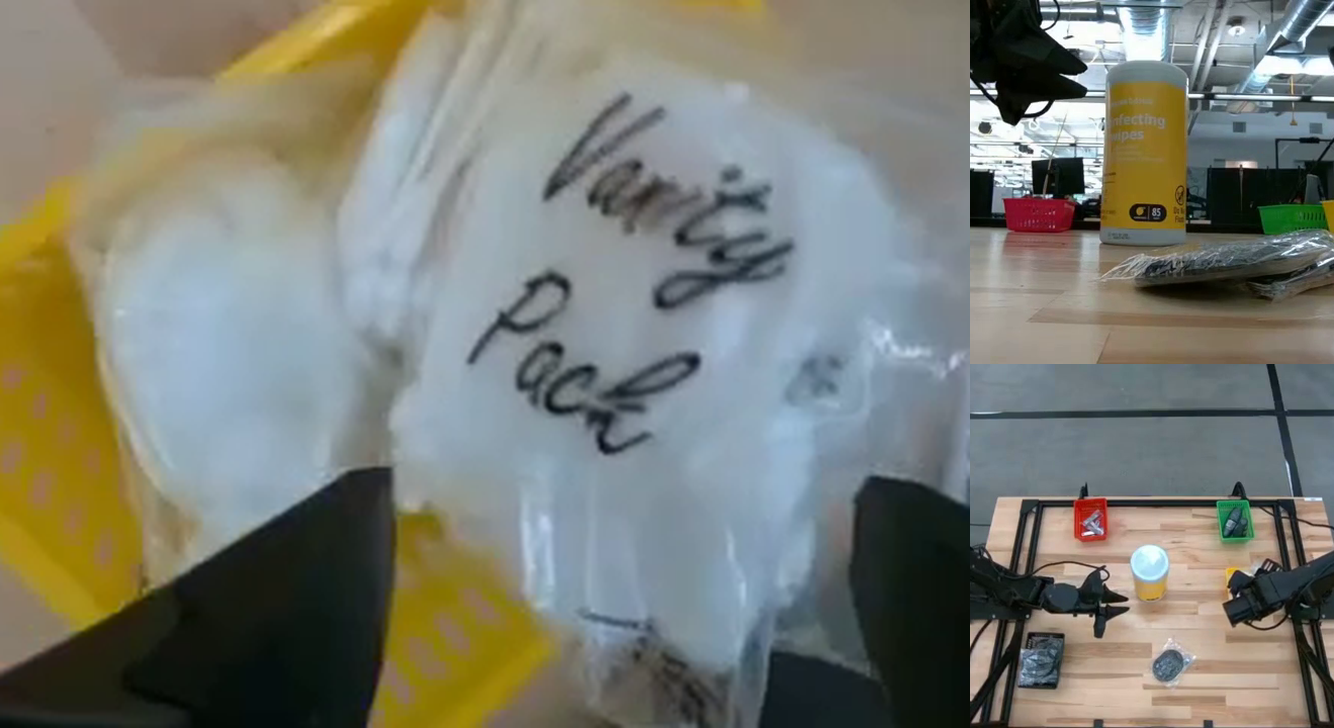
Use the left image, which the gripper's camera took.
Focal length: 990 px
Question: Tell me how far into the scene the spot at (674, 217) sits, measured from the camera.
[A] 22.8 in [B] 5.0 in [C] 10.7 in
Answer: B

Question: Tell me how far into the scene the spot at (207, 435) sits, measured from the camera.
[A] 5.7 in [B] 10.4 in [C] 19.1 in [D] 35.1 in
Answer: A

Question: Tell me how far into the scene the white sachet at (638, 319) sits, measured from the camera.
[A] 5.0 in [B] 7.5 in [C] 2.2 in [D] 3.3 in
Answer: A

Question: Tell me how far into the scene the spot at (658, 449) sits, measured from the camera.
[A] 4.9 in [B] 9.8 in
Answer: A

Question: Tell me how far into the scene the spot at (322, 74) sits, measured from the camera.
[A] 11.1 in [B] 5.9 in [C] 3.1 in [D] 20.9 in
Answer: B

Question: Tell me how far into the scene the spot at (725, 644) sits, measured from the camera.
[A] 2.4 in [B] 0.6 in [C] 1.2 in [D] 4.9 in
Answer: D

